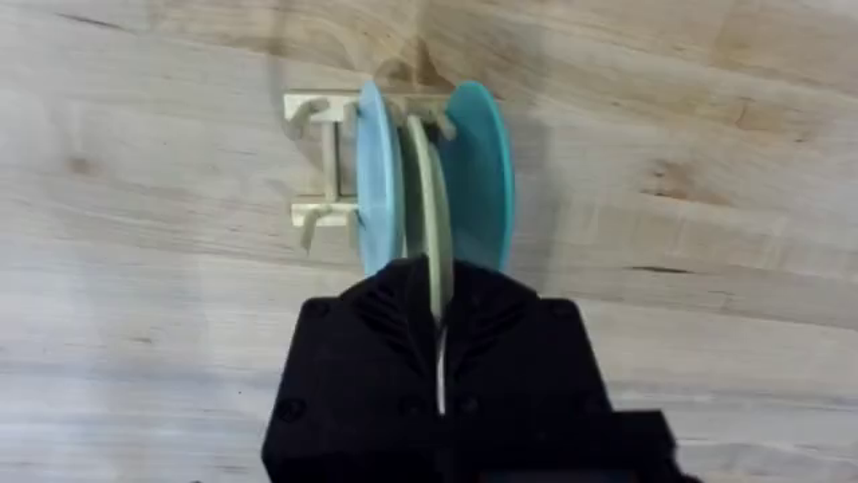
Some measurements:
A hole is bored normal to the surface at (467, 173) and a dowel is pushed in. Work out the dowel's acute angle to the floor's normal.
77°
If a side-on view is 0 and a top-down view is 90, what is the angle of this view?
64°
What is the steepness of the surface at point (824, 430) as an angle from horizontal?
0°
